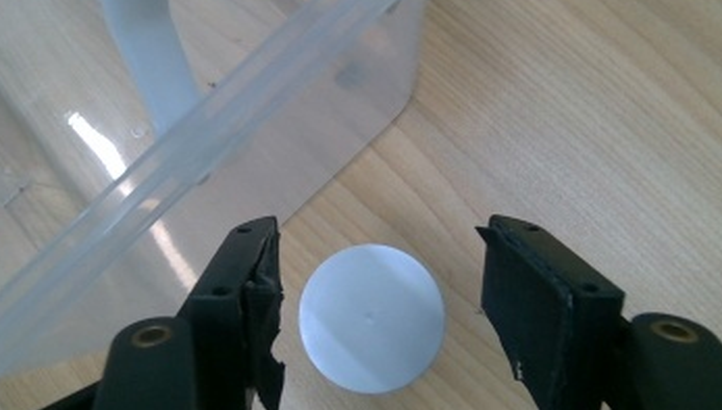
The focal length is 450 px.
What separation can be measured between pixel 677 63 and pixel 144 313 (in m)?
0.236

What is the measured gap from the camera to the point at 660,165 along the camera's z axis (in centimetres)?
17.7

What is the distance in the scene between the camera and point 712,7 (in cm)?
18.8

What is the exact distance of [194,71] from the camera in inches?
7.78

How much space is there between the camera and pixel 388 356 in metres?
0.119

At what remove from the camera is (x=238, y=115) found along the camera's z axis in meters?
0.087

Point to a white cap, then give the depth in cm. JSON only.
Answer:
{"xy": [373, 315], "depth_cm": 12.1}

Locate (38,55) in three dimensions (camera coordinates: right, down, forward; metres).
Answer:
(-0.150, -0.070, 0.206)

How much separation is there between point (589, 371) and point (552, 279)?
0.051 ft

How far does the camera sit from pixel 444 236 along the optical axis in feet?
0.577

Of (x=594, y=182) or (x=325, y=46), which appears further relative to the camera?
(x=594, y=182)

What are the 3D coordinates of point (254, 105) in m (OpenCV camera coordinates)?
(-0.021, -0.020, 0.088)

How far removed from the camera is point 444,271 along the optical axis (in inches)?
6.83

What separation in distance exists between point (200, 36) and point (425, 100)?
10.4cm

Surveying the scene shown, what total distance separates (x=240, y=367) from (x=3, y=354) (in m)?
0.050

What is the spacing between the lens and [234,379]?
0.072 meters

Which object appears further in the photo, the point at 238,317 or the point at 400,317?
the point at 400,317

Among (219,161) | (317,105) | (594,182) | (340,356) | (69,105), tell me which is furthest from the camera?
(69,105)
